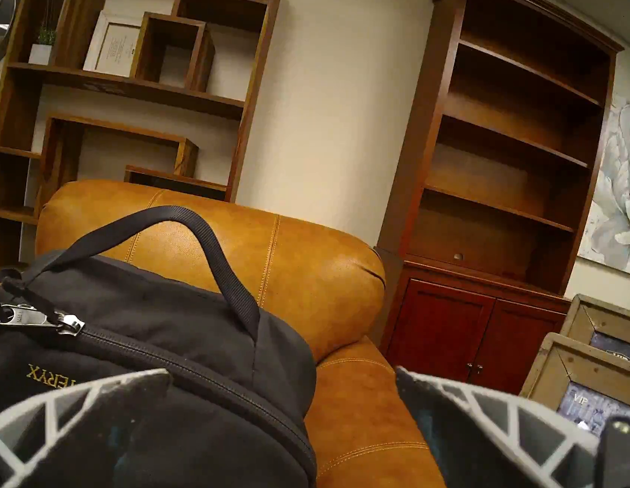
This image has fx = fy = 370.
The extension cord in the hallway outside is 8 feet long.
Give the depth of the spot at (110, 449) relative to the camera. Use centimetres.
7.5 centimeters.

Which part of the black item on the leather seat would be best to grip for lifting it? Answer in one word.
Handle

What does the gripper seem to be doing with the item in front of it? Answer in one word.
Grasping

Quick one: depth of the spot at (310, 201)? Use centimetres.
184.3 centimeters.

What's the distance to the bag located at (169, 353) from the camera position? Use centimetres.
17.3 centimeters.

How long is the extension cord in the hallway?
The extension cord in the hallway is 8 feet long.

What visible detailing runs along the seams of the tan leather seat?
Light-coloured stitching

